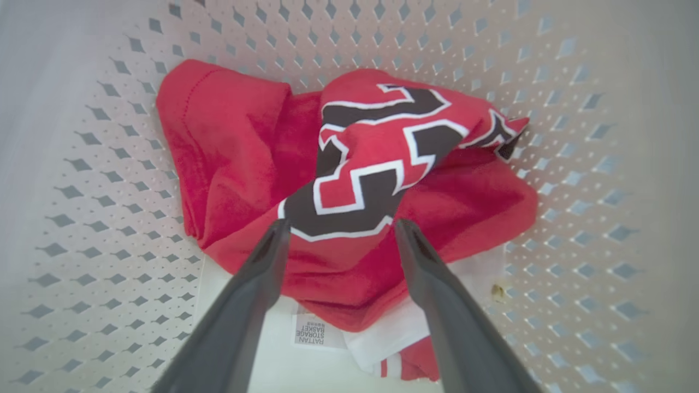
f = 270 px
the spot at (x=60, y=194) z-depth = 11 cm
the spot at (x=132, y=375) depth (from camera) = 14 cm
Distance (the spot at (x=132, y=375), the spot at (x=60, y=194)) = 11 cm
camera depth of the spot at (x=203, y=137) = 15 cm
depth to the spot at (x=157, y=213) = 16 cm
